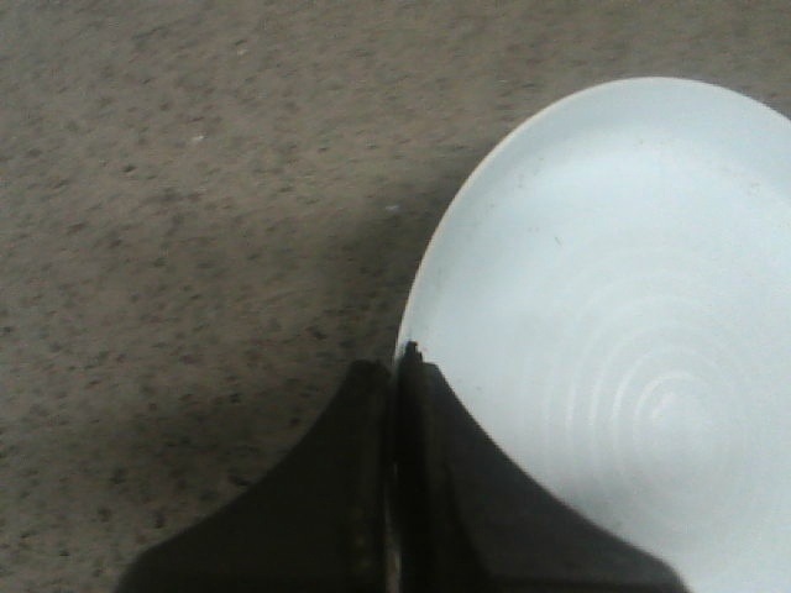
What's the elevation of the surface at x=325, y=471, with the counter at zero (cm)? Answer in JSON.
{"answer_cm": 11.2}
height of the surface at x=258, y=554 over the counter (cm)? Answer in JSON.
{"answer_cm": 13.0}
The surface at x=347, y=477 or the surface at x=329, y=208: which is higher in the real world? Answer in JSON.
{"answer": "surface at x=347, y=477"}
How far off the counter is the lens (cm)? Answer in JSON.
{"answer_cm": 19.5}
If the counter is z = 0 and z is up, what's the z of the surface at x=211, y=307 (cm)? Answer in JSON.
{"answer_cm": 0.0}
